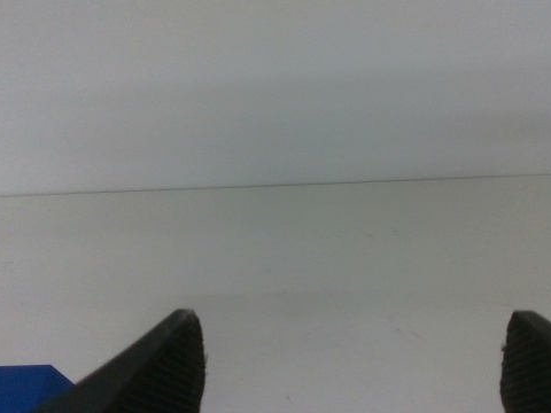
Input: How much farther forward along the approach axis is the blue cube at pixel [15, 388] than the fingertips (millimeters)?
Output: 216 millimeters
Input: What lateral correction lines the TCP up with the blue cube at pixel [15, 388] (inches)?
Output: left: 9 inches
